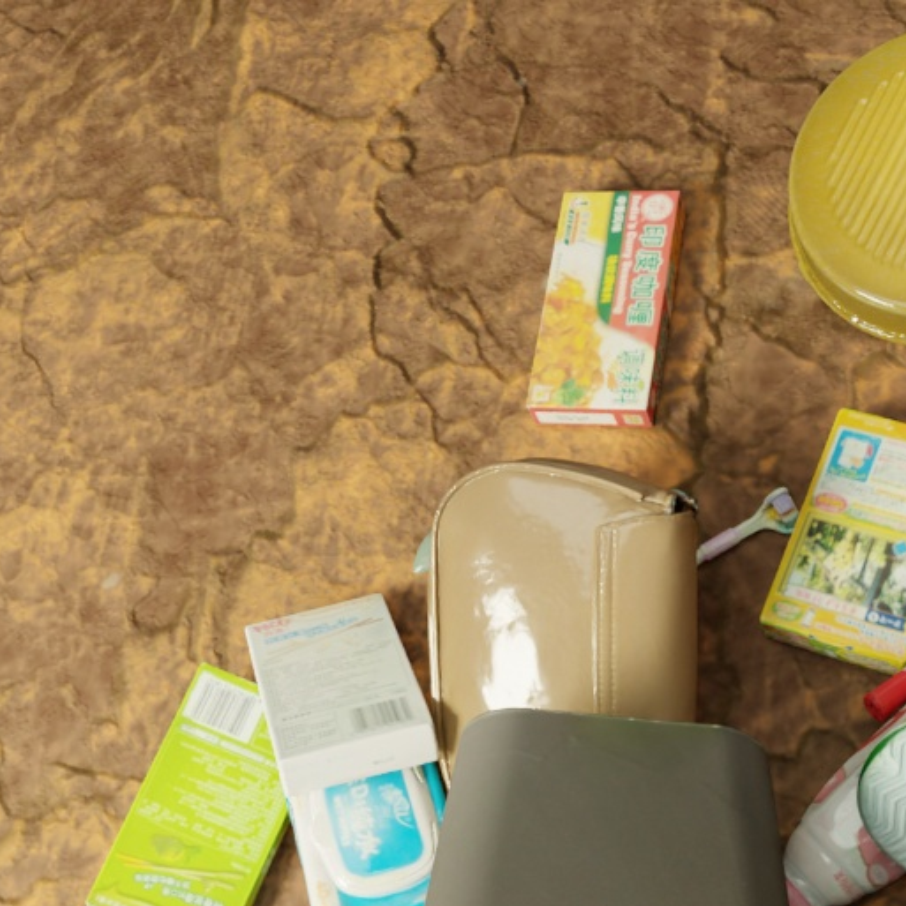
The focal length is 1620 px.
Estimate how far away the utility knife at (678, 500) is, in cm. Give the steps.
Edges: (411, 569), (713, 558)
Real size across the line of sight ≈ 18.2 cm
Size in the image = √((713 - 411)² + (569 - 558)²) = 302 px
Distance = focal length × real size / size in the image = 1620 × 18.2 / 302 = 97.6 cm
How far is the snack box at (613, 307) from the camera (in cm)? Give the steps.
Edges: (619, 190), (587, 425)
Real size across the line of sight ≈ 14.8 cm
Size in the image = √((619 - 587)² + (425 - 190)²) = 237 px
Distance = focal length × real size / size in the image = 1620 × 14.8 / 237 = 101.2 cm
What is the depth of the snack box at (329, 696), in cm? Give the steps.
Edges: (321, 607), (364, 778)
Real size across the line of sight ≈ 10.0 cm
Size in the image = √((364 - 321)² + (778 - 607)²) = 176 px
Distance = focal length × real size / size in the image = 1620 × 10.0 / 176 = 92.0 cm
